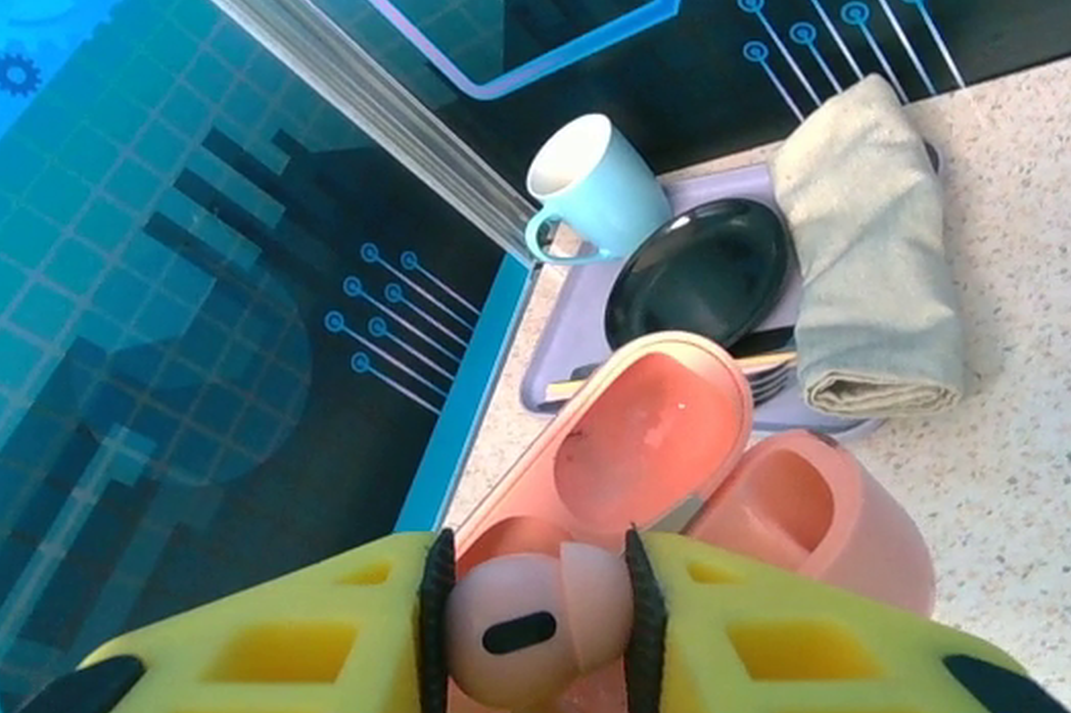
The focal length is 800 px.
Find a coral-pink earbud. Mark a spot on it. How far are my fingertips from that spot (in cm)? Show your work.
Where the fingertips would meet: pixel (538, 575), depth ≈ 9.3 cm
Coral-pink earbud: pixel (534, 622), depth ≈ 8.2 cm
Ahead = object depth - fingertip depth = 8.2 - 9.3 = -1.1 cm
Right of the fingertips ≈ -0.1 cm
Down from the fingertips ≈ 0.1 cm
Straight-line distance = √(ahead² + right² + down²) = √((-1.1)² + (-0.1)² + 0.1²) = 1.1 cm
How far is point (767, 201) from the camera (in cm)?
59.0
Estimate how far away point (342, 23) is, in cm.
69.6
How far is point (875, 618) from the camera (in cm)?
6.9
